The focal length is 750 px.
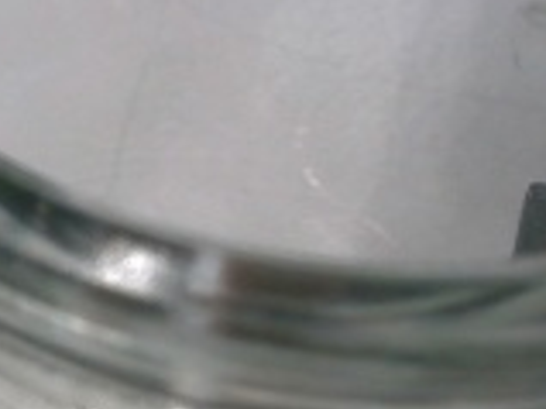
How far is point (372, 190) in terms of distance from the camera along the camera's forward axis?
22.5 centimetres

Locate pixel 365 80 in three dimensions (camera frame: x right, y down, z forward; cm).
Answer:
(2.7, -3.7, 24.0)

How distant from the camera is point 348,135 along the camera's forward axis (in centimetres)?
23.1

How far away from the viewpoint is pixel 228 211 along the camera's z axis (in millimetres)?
213

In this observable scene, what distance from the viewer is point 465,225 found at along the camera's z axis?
0.740 ft

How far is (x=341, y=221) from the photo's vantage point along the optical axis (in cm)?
21.9

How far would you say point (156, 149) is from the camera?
0.710 ft

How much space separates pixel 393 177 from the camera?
22.8 centimetres

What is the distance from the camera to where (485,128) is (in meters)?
0.238

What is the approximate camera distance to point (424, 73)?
243mm

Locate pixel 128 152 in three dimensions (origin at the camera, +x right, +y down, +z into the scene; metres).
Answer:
(-0.042, -0.015, 0.214)
